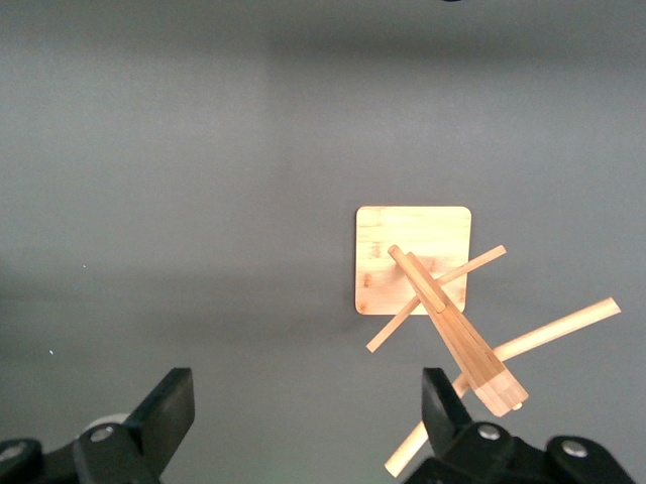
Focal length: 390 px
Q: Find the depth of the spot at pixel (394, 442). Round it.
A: The spot at pixel (394, 442) appears at a camera distance of 64 cm.
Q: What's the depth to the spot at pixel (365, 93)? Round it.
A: The range from the camera to the spot at pixel (365, 93) is 54 cm.
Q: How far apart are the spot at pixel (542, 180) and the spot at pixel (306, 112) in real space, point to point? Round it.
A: A straight line from the spot at pixel (542, 180) to the spot at pixel (306, 112) would be 35 cm long.
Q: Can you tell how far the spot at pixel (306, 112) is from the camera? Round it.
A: The scene depth at the spot at pixel (306, 112) is 54 cm.
